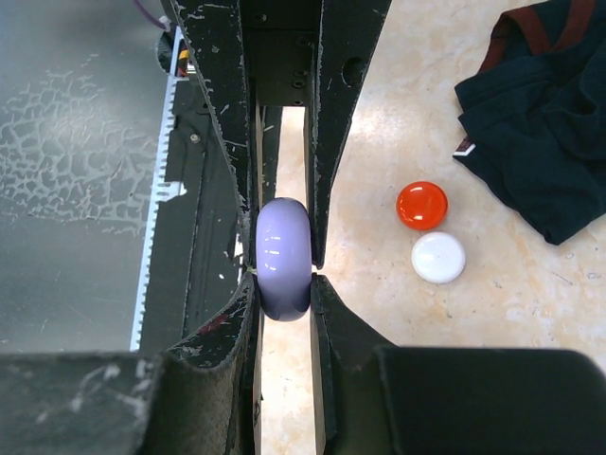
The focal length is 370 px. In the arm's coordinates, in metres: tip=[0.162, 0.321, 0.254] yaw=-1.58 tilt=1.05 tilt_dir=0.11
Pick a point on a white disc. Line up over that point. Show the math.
White disc: pixel (438, 255)
Spot straight below the gripper: (293, 280)
Error right in the image ≈ 0.091 m
Error up in the image ≈ 0.031 m
Image right, in the arm's axes = (cos(yaw), sin(yaw)) = (cos(-1.58), sin(-1.58)) = (-0.009, -1.000)
Image up, in the arm's axes = (-sin(yaw), cos(yaw)) = (1.000, -0.009)
Move = error right · image right + error up · image up = 0.091 · (-0.009, -1.000) + 0.031 · (1.000, -0.009) = (0.030, -0.091) m
New position = tip + move = (0.162, 0.321) + (0.030, -0.091) = (0.192, 0.230) m
Distance to move = √(0.030² + (-0.091)²) = 0.096 m
Lined up before the move (within 0.02 m)? 0.096 ≥ 0.02, so no
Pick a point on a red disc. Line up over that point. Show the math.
Red disc: pixel (421, 208)
Spot straight below the gripper: (293, 280)
Error right in the image ≈ 0.077 m
Error up in the image ≈ 0.078 m
Image right, in the arm's axes = (cos(yaw), sin(yaw)) = (cos(-1.58), sin(-1.58)) = (-0.009, -1.000)
Image up, in the arm's axes = (-sin(yaw), cos(yaw)) = (1.000, -0.009)
Move = error right · image right + error up · image up = 0.077 · (-0.009, -1.000) + 0.078 · (1.000, -0.009) = (0.077, -0.078) m
New position = tip + move = (0.162, 0.321) + (0.077, -0.078) = (0.239, 0.243) m
Distance to move = √(0.077² + (-0.078)²) = 0.110 m
Lined up before the move (within 0.02 m)? 0.110 ≥ 0.02, so no
